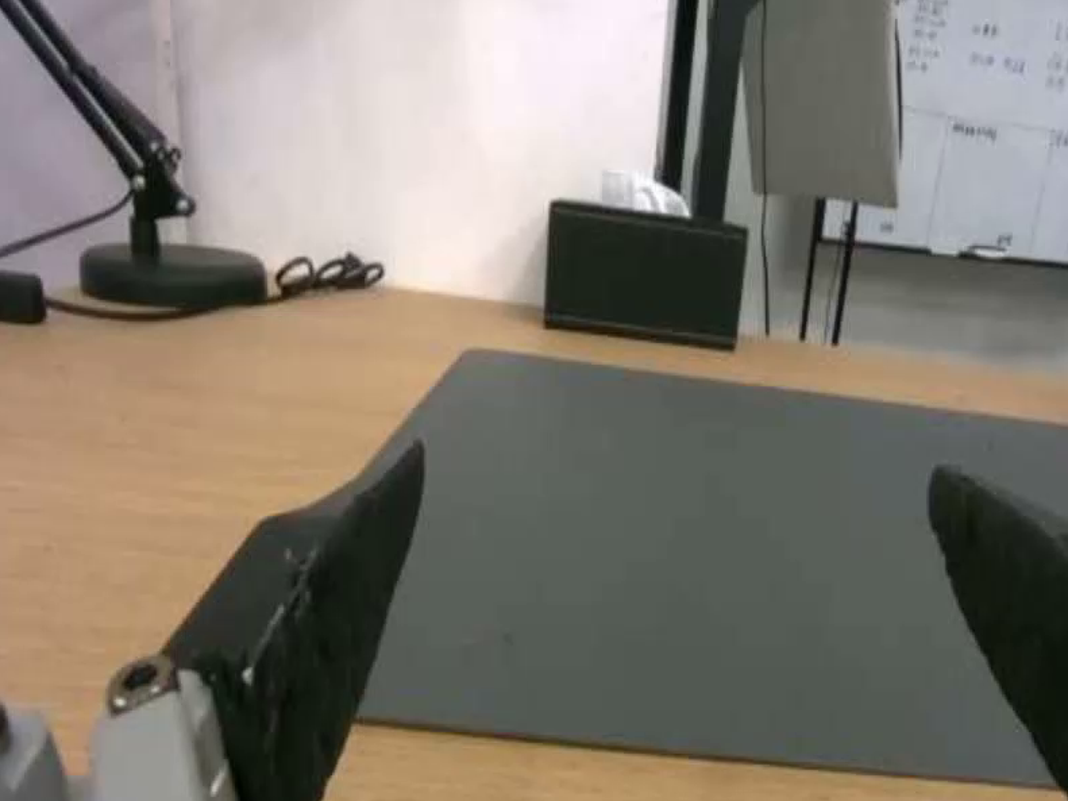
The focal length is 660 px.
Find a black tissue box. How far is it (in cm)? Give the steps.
Position in the image: (639, 276)
Edges: (549, 263), (742, 286)
Size in pixels = √((742 - 549)² + (286 - 263)²) = 194 px
True size ≈ 20.0 cm
Depth = focal length · true size / size in pixels = 660 · 20.0 / 194 = 68.0 cm
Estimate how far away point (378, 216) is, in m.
0.781
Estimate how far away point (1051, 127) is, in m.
2.724
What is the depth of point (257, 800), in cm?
7.8
